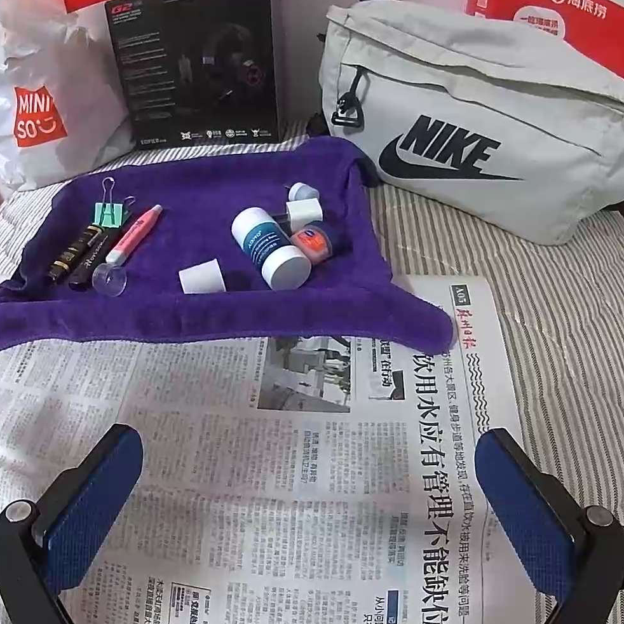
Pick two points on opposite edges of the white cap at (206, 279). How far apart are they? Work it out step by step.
Real span ≈ 3.2 cm
Edges: (182, 287), (222, 275)
Span in the image = √((222 − 182)² + (287 − 275)²) = 42 px
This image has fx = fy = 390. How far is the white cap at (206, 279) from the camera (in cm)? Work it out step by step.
Distance = focal length × real span / span in the image = 390 × 3.2 / 42 = 29.7 cm
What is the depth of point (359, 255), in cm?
30.6
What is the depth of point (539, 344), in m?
0.273
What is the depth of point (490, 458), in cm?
9.7
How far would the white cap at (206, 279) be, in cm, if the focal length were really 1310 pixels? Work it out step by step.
Distance = focal length × real span / span in the image = 1310 × 3.2 / 42 = 99.8 cm
